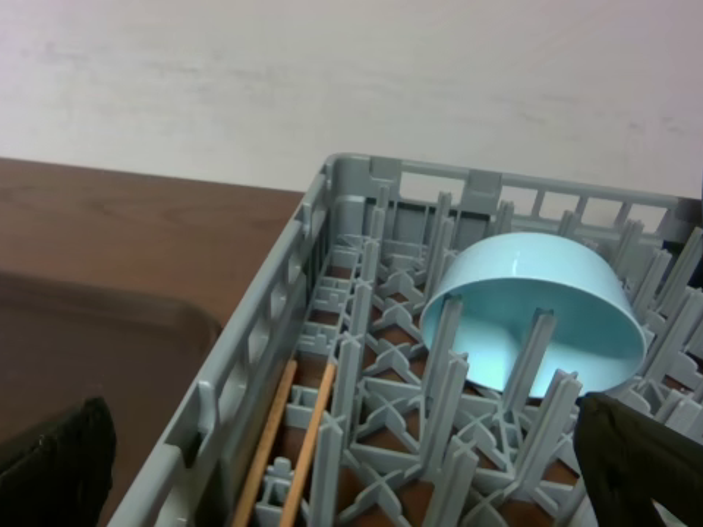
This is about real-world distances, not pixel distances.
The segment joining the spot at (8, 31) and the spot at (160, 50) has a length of 18.9 cm.
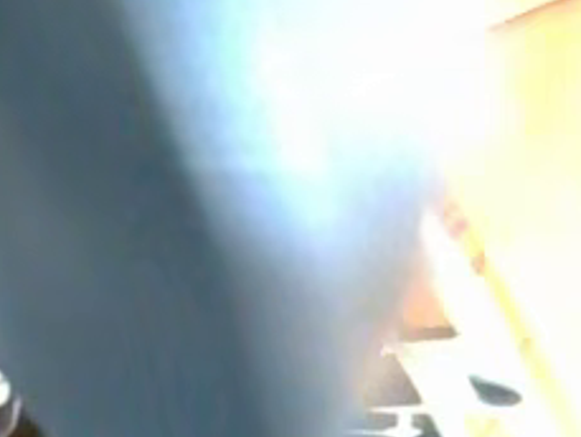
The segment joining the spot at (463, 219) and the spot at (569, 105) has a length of 9.6 cm.
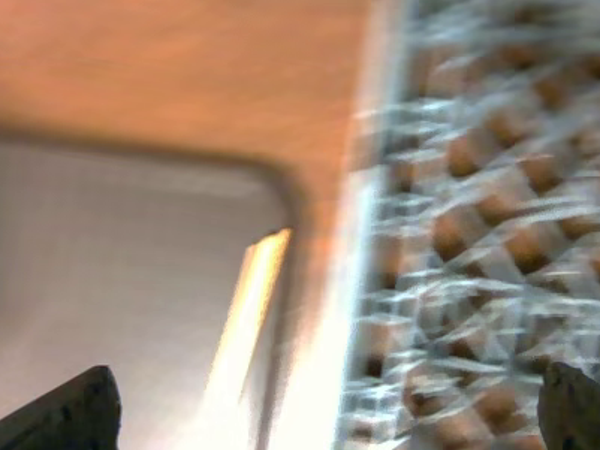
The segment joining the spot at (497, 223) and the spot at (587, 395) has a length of 26.5 cm.
